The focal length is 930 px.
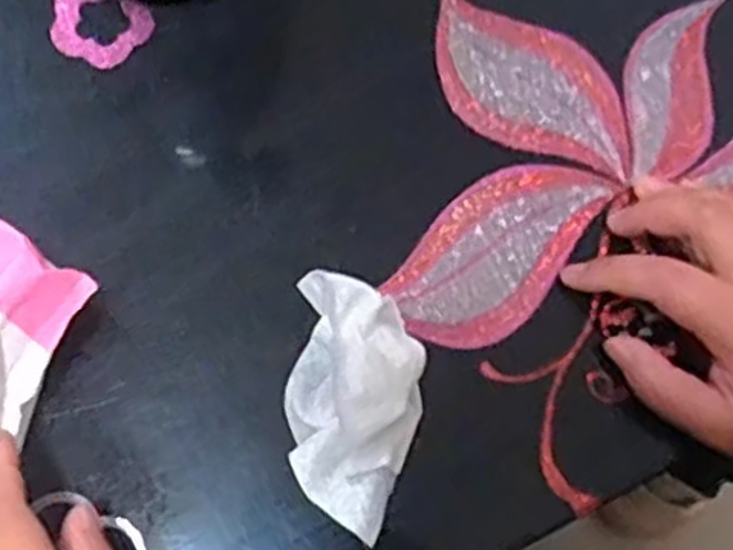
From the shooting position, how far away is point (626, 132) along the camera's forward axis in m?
0.445

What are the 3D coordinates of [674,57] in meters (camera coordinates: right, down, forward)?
(0.145, -0.103, 0.458)

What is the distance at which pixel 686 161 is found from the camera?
44.4 cm

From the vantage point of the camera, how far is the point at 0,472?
1.034 feet

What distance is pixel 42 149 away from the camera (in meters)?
0.407

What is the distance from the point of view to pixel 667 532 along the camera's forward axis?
826 millimetres

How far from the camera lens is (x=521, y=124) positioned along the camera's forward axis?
44.2 centimetres

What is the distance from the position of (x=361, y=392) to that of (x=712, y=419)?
0.142m

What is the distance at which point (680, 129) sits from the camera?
0.450m

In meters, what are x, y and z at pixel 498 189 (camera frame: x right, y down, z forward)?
(0.059, -0.039, 0.428)

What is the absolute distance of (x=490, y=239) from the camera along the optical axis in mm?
422

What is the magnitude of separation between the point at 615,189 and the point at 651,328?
0.215ft

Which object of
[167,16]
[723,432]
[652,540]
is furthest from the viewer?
[652,540]

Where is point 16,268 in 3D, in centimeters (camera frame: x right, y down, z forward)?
(-12.9, -0.2, 33.4)

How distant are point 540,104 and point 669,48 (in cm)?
6.9

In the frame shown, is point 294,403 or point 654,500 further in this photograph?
point 654,500

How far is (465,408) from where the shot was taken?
555 mm

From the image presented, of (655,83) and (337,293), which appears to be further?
(655,83)

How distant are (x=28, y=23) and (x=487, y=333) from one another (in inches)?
10.02

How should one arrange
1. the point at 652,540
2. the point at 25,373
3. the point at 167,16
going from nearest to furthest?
1. the point at 25,373
2. the point at 167,16
3. the point at 652,540

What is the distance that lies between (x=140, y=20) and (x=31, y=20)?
51 millimetres

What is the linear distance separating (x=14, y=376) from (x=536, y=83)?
0.271m

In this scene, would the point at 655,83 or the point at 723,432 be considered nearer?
the point at 723,432
